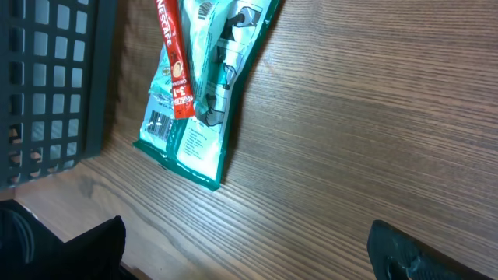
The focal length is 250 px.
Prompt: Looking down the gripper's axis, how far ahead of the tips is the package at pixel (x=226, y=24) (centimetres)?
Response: About 20.8 centimetres

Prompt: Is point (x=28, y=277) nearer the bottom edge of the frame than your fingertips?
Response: Yes

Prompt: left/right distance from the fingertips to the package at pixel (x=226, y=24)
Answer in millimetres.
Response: Left 22 millimetres

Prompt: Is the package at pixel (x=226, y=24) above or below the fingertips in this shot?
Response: Above

